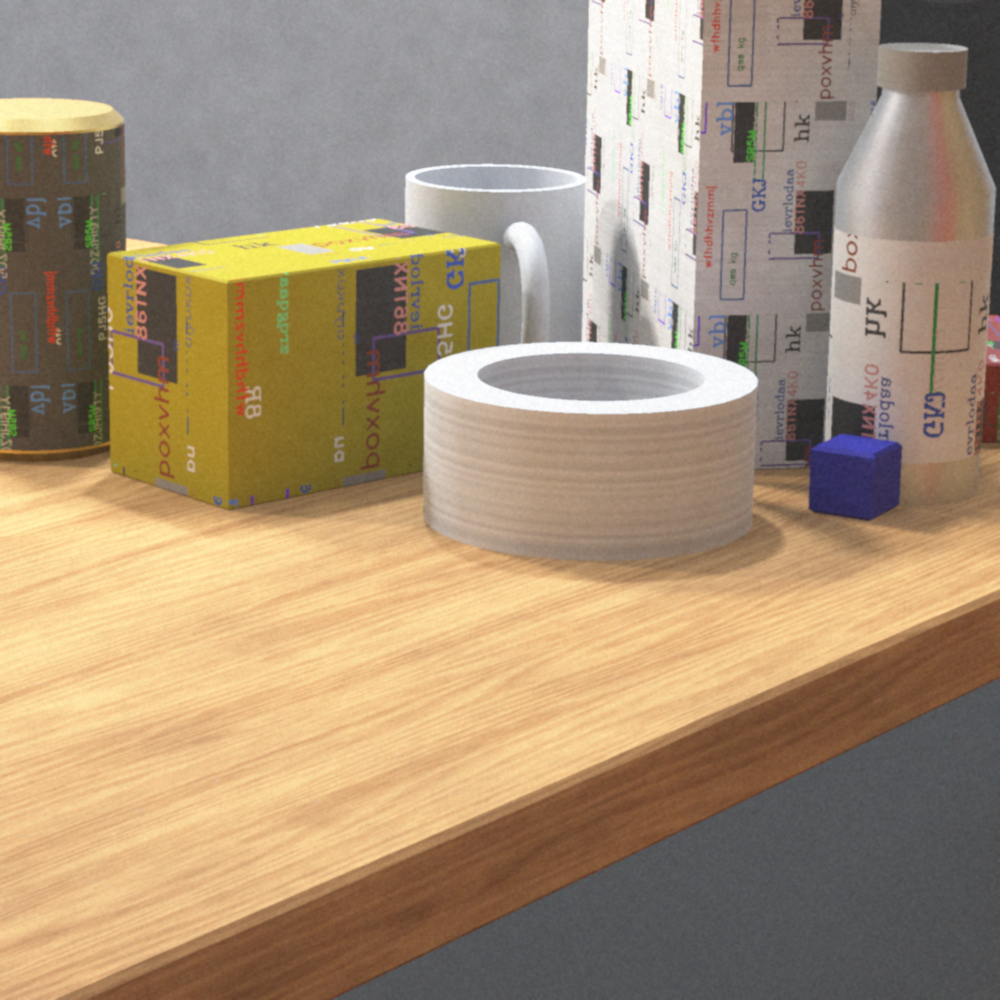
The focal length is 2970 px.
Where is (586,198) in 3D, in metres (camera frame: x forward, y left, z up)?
(1.194, -0.035, 0.121)

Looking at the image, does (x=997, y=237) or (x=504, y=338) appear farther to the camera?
(x=997, y=237)

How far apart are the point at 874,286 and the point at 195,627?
0.277 metres

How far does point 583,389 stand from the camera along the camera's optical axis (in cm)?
102.6

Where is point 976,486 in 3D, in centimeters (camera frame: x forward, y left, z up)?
(103.4, -16.6, 0.5)

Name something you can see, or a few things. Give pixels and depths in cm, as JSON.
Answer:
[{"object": "bottle", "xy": [914, 277], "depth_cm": 99.8}]

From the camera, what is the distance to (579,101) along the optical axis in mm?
4723

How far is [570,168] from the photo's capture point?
15.596ft

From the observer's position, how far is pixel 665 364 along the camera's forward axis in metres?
1.013

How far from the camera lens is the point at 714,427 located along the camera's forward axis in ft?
3.117

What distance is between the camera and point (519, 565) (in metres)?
0.938

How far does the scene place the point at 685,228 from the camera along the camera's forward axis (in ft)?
3.443

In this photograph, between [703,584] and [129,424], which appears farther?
[129,424]

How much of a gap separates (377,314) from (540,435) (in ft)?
0.365

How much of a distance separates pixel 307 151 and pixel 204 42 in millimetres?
245

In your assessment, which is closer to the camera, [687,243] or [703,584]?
[703,584]

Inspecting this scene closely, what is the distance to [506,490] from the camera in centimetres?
94.7

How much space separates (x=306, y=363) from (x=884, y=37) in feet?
11.212
